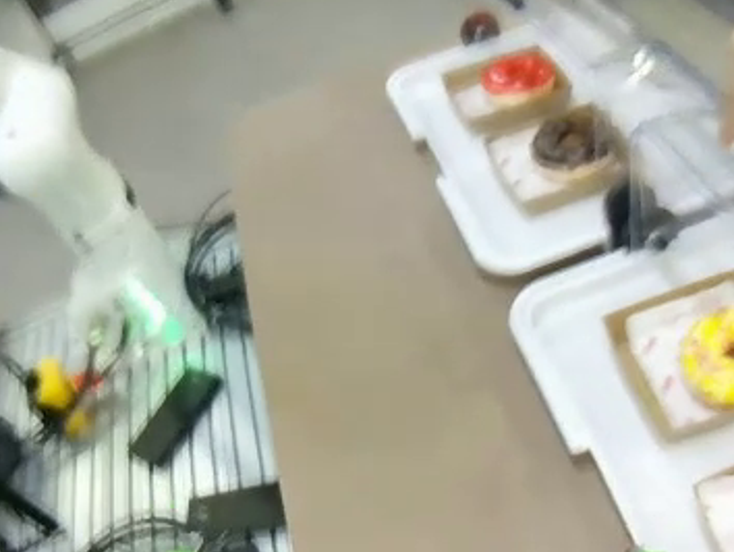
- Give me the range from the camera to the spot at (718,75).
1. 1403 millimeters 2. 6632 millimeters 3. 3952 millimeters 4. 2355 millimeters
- 4
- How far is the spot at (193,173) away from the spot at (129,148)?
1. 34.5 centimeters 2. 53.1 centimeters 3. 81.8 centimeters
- 2
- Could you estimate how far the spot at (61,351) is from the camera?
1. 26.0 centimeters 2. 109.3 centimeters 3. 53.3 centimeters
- 2
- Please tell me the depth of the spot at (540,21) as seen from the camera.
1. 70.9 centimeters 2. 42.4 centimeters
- 1
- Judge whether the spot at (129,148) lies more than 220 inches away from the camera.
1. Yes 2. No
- 2
